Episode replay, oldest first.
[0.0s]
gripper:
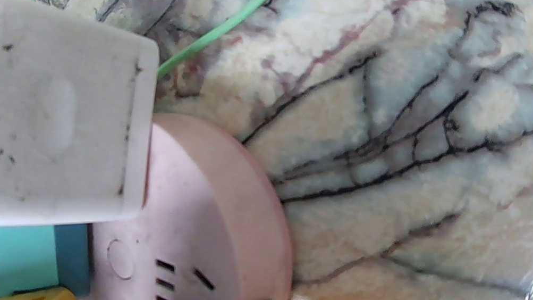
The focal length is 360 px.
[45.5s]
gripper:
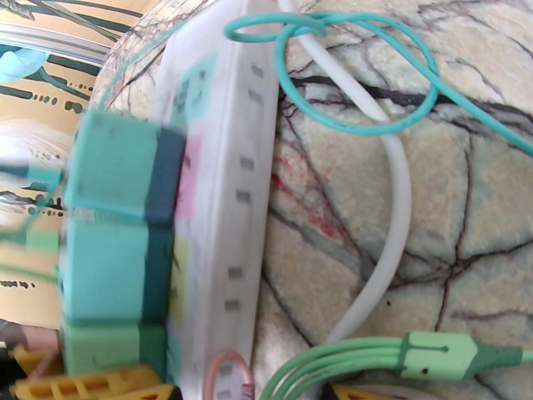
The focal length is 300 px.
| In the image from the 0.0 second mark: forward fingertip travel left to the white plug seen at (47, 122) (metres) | 0.01 |
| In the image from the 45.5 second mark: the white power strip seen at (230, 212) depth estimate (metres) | 0.11 |
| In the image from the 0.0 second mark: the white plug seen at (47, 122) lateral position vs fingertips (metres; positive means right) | -0.04 |
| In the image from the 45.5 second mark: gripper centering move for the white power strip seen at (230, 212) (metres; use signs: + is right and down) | (-0.01, -0.04) |
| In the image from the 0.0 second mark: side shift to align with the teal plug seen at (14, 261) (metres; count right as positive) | -0.07 |
